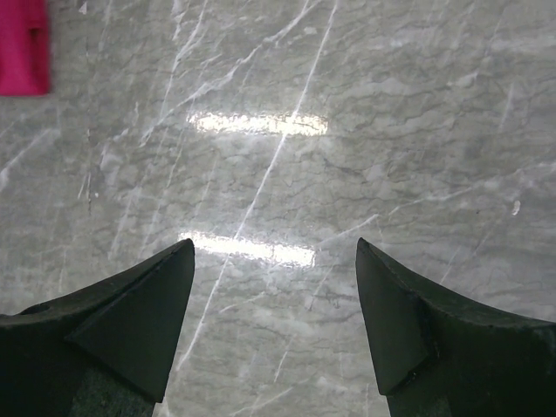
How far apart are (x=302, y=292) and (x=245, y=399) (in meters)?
0.112

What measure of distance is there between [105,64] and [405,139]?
253 mm

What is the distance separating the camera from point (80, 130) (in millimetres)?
310

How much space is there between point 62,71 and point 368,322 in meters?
0.335

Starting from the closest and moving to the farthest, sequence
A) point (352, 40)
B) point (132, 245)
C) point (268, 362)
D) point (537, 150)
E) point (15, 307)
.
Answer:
point (537, 150)
point (352, 40)
point (268, 362)
point (132, 245)
point (15, 307)

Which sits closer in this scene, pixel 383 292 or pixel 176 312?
pixel 383 292

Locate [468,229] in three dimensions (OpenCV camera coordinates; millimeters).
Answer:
(122, 13, 216)

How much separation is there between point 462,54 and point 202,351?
29.6cm

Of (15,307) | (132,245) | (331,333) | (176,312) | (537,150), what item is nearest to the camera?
(176,312)

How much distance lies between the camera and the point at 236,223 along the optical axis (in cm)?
27.0

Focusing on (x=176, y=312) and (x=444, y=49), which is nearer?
(x=176, y=312)

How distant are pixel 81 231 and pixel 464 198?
325 millimetres

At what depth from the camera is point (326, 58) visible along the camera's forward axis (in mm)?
231

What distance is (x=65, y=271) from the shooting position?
0.340 m

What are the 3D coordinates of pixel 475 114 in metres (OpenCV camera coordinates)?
(0.121, -0.058, 0.206)

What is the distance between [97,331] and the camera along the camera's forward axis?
0.075 m

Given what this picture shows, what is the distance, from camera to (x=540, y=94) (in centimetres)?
19.4

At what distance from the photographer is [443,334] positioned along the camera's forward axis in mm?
64

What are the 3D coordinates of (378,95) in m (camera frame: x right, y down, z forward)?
(0.066, -0.074, 0.223)

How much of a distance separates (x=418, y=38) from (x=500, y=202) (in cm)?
11.4

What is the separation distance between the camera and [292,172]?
0.249 metres

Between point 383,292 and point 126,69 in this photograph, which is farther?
point 126,69

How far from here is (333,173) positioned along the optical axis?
9.44 inches
